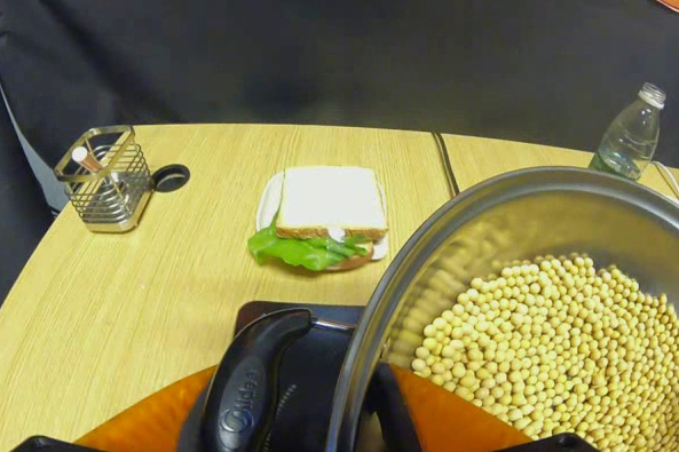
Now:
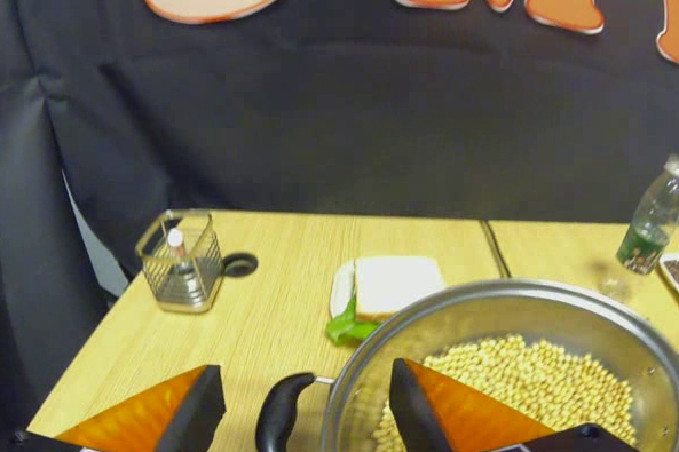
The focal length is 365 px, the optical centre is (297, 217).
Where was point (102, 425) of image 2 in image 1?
on the gripper
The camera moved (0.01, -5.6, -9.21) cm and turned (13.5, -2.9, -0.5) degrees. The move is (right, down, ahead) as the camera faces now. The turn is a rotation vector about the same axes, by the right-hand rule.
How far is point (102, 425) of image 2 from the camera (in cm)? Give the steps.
In image 1: it moves with the camera, so can't triangulate
Depth by eye: about 8.7 cm
